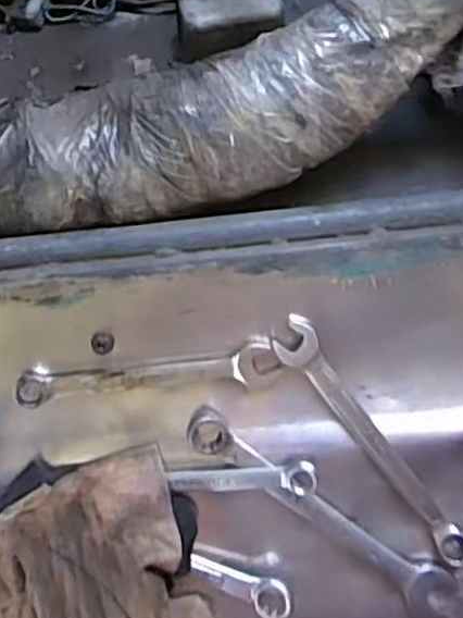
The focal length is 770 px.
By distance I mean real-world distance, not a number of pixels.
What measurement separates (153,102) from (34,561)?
263 mm

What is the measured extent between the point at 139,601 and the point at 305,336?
162mm

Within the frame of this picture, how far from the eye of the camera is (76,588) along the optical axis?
0.45 metres

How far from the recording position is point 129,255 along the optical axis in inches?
16.57

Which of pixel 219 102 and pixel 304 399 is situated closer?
pixel 219 102

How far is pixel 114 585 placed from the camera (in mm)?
441

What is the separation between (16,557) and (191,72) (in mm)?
287

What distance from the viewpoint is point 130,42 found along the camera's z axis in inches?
21.30

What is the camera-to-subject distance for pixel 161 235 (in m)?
0.42

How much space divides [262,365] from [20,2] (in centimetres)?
33.7

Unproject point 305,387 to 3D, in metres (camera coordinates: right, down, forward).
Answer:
(0.040, 0.041, 0.443)

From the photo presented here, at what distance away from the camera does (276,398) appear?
0.45 meters

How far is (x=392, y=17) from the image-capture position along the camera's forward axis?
1.235ft

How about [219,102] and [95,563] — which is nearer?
[219,102]

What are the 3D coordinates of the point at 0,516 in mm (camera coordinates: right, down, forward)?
(-130, 113, 452)

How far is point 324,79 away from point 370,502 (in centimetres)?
23.6

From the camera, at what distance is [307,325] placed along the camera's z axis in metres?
0.44

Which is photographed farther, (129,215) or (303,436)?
(303,436)

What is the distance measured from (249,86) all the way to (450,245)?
13.8 cm

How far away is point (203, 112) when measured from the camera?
1.290 feet

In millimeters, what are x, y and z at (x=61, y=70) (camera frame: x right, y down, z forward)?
(-126, -175, 540)
